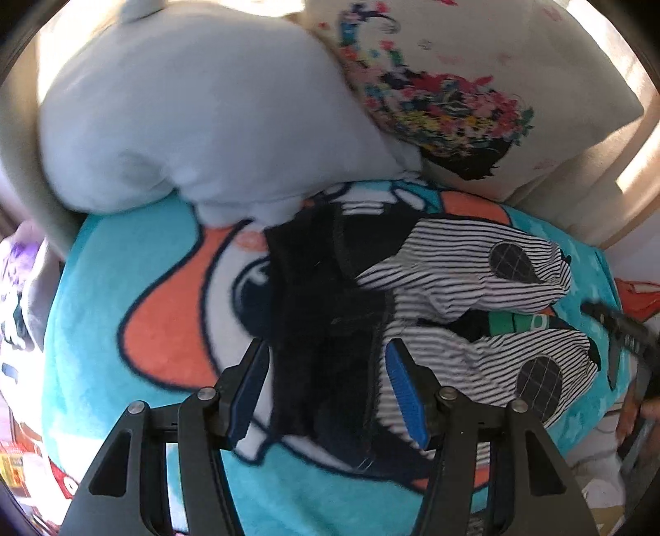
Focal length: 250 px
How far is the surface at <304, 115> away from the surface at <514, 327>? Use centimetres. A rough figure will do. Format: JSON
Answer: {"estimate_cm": 29}
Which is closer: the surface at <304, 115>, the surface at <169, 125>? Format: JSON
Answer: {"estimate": "surface at <169, 125>"}
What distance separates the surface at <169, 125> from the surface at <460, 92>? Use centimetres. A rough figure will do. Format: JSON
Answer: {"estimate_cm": 23}
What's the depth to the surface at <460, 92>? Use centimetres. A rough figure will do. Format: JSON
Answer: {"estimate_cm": 14}
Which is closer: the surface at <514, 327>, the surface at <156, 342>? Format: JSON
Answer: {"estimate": "surface at <156, 342>"}
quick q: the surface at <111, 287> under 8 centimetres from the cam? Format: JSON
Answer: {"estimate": false}
